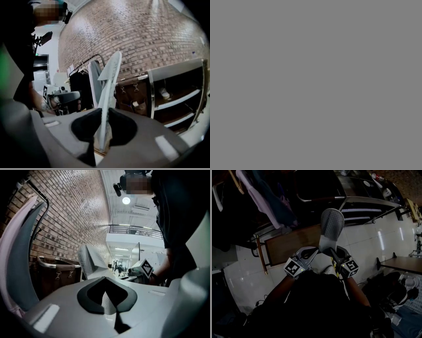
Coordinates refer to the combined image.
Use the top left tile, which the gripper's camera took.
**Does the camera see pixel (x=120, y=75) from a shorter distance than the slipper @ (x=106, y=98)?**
no

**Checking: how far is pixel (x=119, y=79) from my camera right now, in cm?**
About 81.7 centimeters from the camera.

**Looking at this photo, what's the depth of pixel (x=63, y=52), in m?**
Maybe 1.538 meters.

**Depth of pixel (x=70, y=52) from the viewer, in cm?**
About 129.5 centimeters from the camera.

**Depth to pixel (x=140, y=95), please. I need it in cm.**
34.0 centimeters, roughly.

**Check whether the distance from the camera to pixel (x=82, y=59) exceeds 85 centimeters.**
yes

